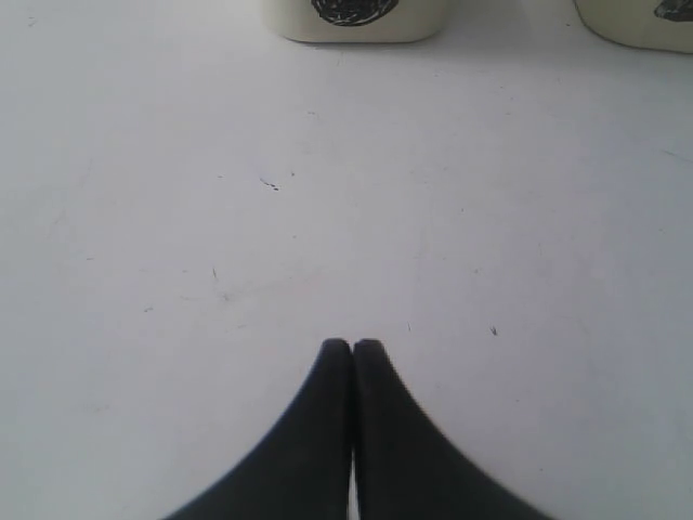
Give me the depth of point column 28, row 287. Point column 28, row 287 sits about 25.2 cm away.
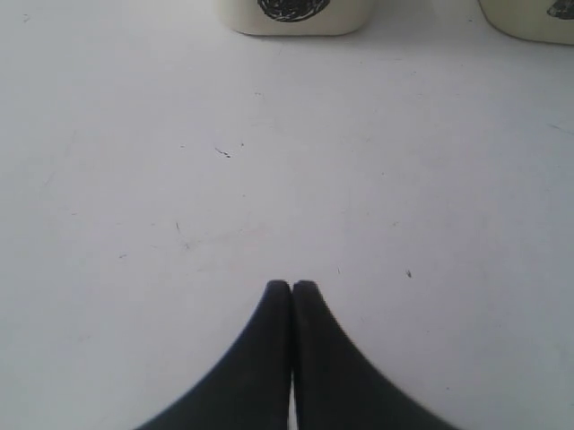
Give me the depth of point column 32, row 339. Point column 32, row 339 sits about 21.3 cm away.
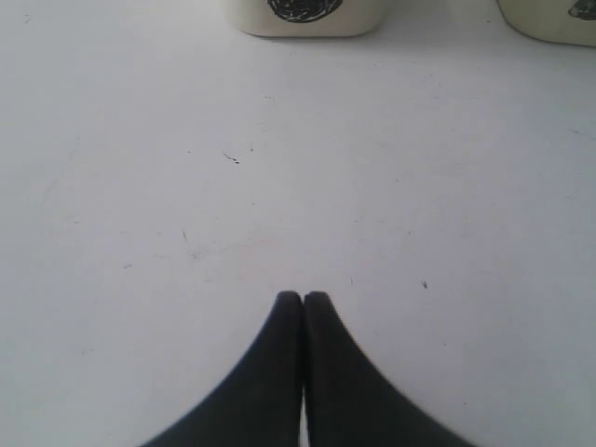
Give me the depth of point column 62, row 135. Point column 62, row 135 sits about 31.6 cm away.
